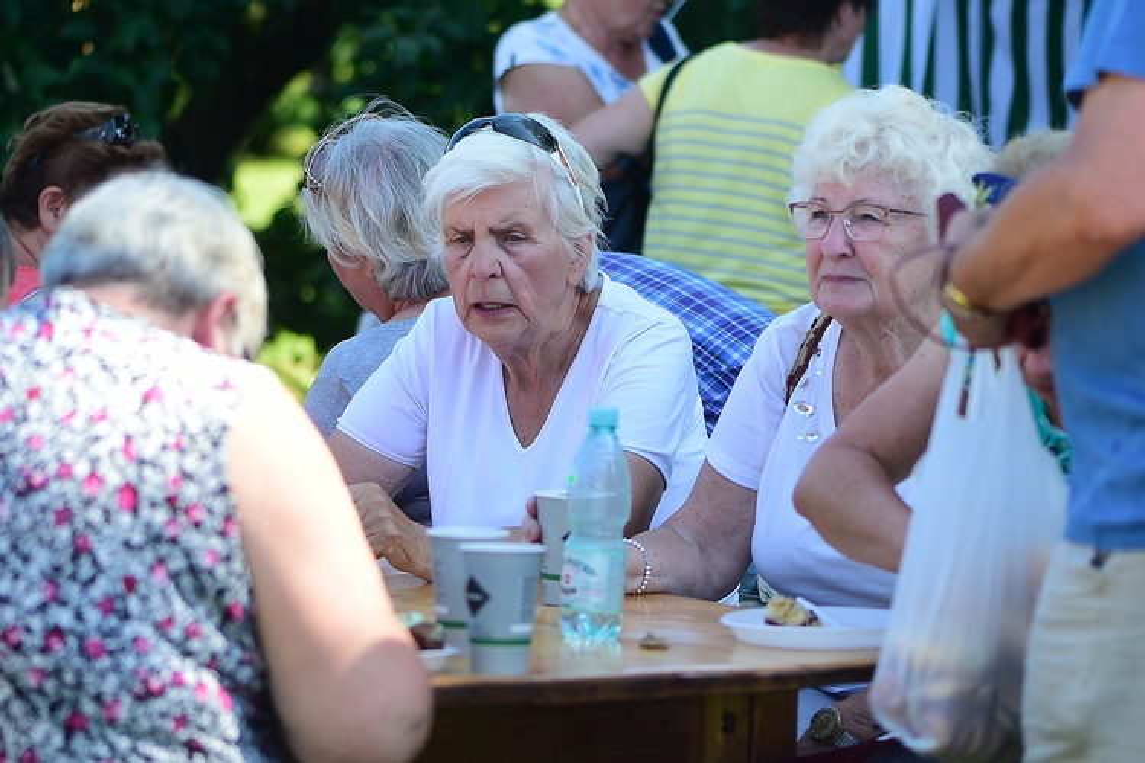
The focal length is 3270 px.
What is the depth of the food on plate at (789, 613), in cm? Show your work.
Edge pixels: (764, 617), (820, 618)
Actual size: about 8.1 cm
Size in the image = sqrt((820 - 764)^2 + (618 - 617)^2) = 56 px
Depth = focal length * actual size / size in the image = 3270 * 8.1 / 56 = 473.0 cm
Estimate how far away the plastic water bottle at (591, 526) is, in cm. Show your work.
Edge pixels: (606, 407), (587, 646)
Actual size: about 35.8 cm
Size in the image = sqrt((606 - 587)^2 + (646 - 407)^2) = 240 px
Depth = focal length * actual size / size in the image = 3270 * 35.8 / 240 = 487.8 cm
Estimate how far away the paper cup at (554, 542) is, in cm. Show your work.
Edge pixels: (547, 490), (557, 607)
Actual size: about 18.9 cm
Size in the image = sqrt((557 - 547)^2 + (607 - 490)^2) = 117 px
Depth = focal length * actual size / size in the image = 3270 * 18.9 / 117 = 528.2 cm
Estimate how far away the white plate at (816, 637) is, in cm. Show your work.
Edge pixels: (719, 621), (887, 621)
Actual size: about 23.9 cm
Size in the image = 887 - 719 = 168 px
Depth = focal length * actual size / size in the image = 3270 * 23.9 / 168 = 465.2 cm
